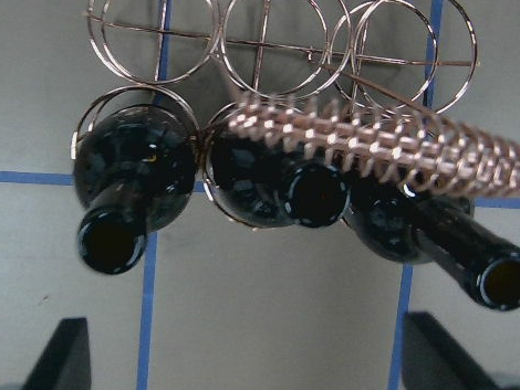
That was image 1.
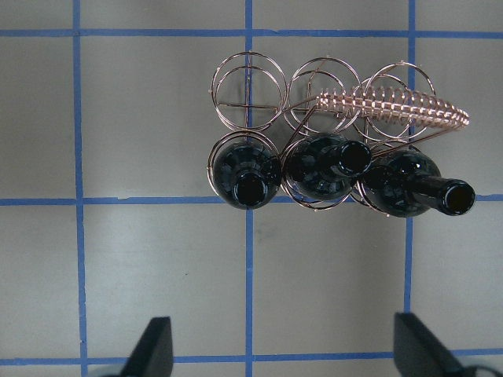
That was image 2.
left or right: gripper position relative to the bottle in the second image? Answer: left
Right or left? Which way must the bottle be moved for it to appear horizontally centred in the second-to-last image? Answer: right
